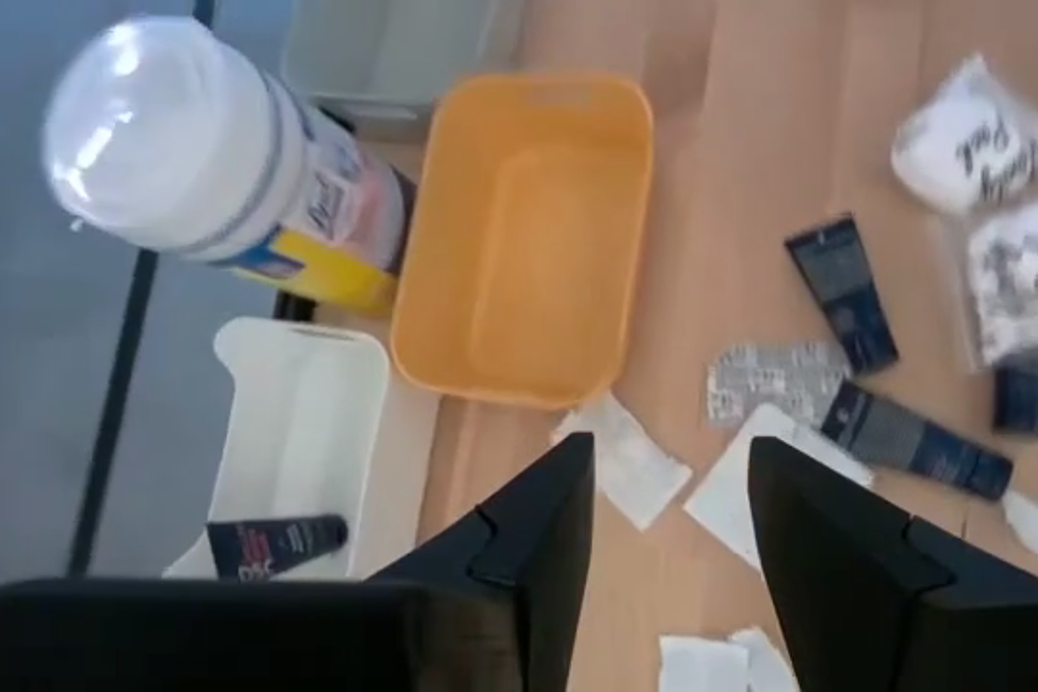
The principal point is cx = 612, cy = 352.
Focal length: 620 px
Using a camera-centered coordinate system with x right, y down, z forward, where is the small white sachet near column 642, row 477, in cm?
[2.0, 8.3, 41.1]
